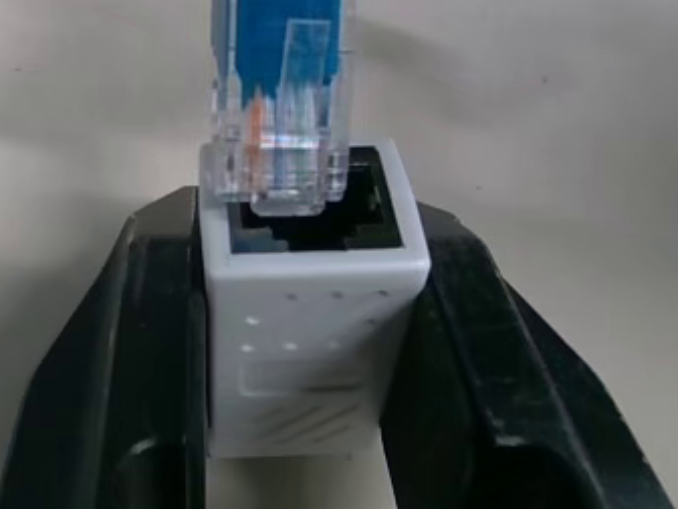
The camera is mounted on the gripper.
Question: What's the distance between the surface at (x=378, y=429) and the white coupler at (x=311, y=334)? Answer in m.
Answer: 0.018 metres

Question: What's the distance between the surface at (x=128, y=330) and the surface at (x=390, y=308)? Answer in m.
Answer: 0.024 metres

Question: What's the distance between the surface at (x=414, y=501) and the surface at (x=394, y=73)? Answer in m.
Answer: 0.076 metres

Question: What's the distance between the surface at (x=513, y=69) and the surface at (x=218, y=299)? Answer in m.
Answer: 0.089 metres

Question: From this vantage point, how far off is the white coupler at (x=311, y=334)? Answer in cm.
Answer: 7.6 centimetres

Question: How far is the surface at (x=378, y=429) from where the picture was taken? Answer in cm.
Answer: 8.8 centimetres

